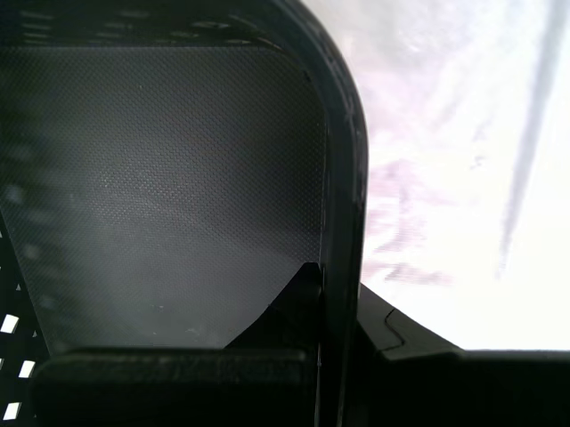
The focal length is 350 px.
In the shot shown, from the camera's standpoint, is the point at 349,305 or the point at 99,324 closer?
the point at 349,305

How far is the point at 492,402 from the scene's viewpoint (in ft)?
0.12

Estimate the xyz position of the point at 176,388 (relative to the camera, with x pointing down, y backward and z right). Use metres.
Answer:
(0.018, -0.035, -0.012)

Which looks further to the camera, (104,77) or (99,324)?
(99,324)

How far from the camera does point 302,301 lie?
0.252 ft

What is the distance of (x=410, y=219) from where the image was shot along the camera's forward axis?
219 mm

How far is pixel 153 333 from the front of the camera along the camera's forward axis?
0.18m

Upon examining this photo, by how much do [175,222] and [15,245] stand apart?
90 millimetres

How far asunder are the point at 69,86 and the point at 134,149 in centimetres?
3.6

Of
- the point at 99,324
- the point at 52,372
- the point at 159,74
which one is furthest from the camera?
the point at 99,324

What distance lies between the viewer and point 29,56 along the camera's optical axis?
14.1 cm

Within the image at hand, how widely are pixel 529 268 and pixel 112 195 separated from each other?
0.25 metres

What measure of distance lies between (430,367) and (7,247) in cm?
20.9

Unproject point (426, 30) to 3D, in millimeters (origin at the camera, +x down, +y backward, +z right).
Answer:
(-104, -192, 75)

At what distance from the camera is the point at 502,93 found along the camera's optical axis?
197 millimetres

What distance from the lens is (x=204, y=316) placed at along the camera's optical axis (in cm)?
17.6

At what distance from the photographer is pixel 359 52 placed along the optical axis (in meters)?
0.20

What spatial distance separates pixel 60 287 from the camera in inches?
7.13

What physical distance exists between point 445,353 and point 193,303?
0.15m

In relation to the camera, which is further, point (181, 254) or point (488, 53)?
point (488, 53)

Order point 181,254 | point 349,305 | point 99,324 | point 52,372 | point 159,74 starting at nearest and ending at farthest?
point 52,372 < point 349,305 < point 159,74 < point 181,254 < point 99,324

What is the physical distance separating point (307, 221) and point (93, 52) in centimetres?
11.2

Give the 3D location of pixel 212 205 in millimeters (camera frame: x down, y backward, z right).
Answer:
(-4, -155, -36)
